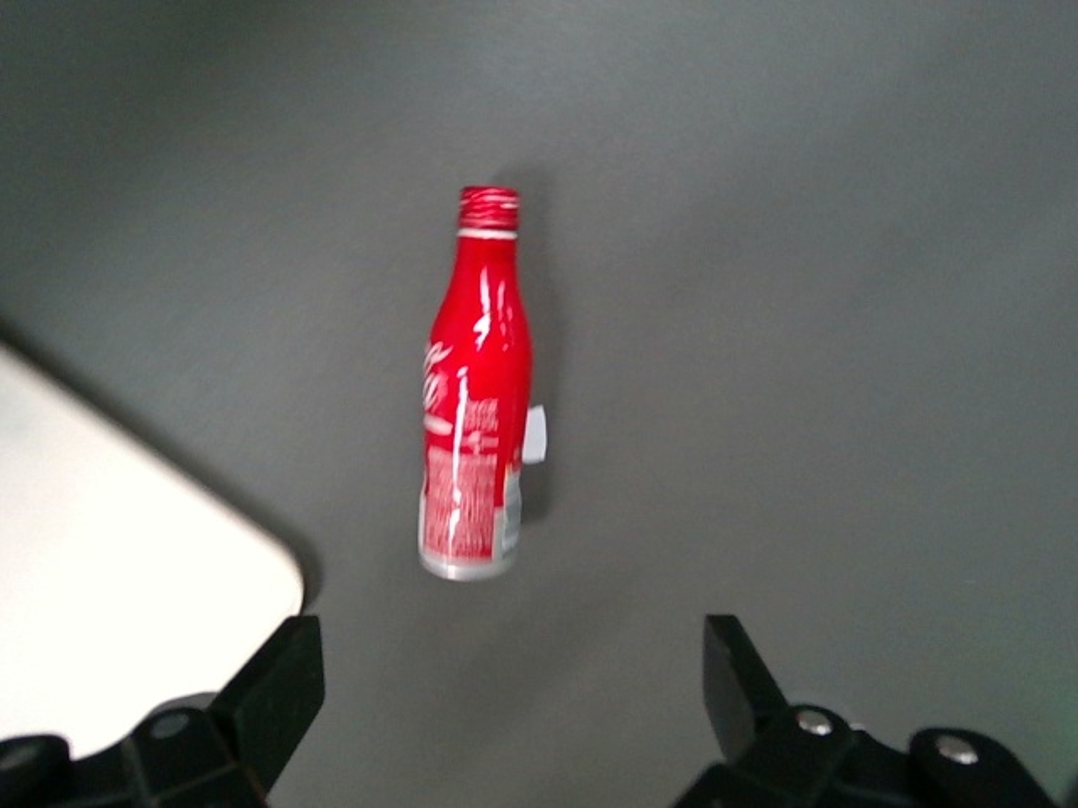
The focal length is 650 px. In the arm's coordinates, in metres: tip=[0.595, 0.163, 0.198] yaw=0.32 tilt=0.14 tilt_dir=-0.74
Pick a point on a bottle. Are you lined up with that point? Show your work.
Bottle: at (474, 441)
Going straight down, the gripper lands at: (504, 439)
Gap right in the image ≈ -0.014 m
Gap up in the image ≈ 0.000 m
Image right, in the arm's axes = (cos(yaw), sin(yaw)) = (cos(0.32), sin(0.32)) = (0.949, 0.315)
Image up, in the arm's axes = (-sin(yaw), cos(yaw)) = (-0.315, 0.949)
Move = gap right · image right + gap up · image up = -0.014 · (0.949, 0.315) + 0.000 · (-0.315, 0.949) = (-0.013, -0.004) m
New position = tip + move = (0.595, 0.163) + (-0.013, -0.004) = (0.582, 0.159) m
Distance to move = √((-0.013)² + (-0.004)²) = 0.014 m
Lined up (within 0.02 m)? 0.014 < 0.02, so yes
